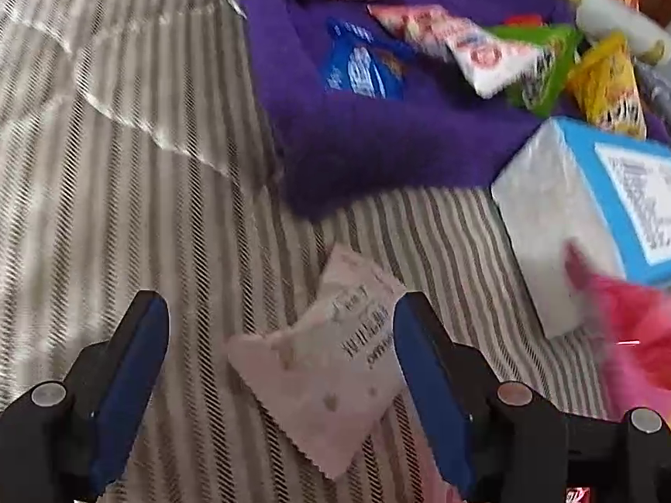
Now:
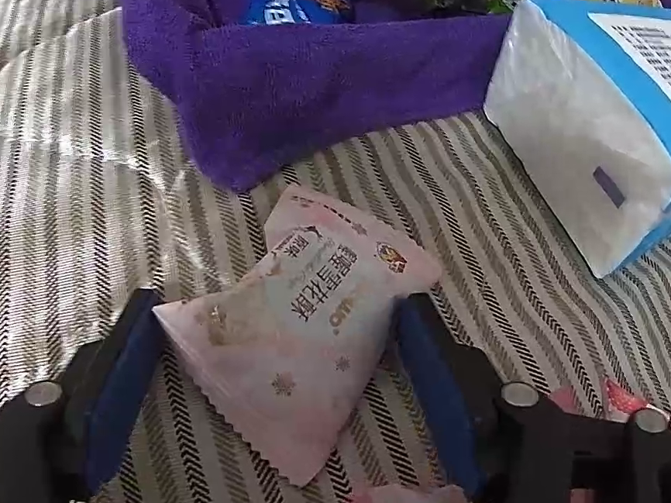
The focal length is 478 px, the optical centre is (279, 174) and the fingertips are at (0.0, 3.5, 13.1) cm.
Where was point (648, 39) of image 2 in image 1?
[631, 173]
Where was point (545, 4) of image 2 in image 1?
[566, 129]
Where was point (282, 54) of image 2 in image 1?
[375, 124]
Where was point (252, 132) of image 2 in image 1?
[338, 177]
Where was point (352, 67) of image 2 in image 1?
[420, 143]
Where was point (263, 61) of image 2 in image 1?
[362, 127]
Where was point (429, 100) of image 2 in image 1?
[456, 174]
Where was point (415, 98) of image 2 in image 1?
[448, 172]
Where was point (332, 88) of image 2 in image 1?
[397, 158]
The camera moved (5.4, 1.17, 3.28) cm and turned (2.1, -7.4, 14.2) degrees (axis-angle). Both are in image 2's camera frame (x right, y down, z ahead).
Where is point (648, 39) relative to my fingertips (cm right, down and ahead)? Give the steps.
In image 1: (631, 173)
Lens distortion: too large to triangulate
Depth by eye ≈ 13.8 cm
Right of the camera ≈ 14.2 cm
Down from the camera ≈ -5.2 cm
Offset = (right, down, depth) − fingertips = (14.2, -5.2, 13.8) − (0.0, 3.5, 13.1) = (14.2, -8.7, 0.7) cm
Would the fingertips close on that exact spot? no
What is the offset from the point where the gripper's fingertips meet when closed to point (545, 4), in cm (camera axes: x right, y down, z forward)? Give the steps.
In image 1: (566, 129)
Lens distortion: too large to triangulate
Depth by eye ≈ 14.2 cm
Right of the camera ≈ 9.4 cm
Down from the camera ≈ -6.0 cm
Offset = (right, down, depth) − fingertips = (9.4, -6.0, 14.2) − (0.0, 3.5, 13.1) = (9.4, -9.5, 1.1) cm
Would the fingertips close on that exact spot? no
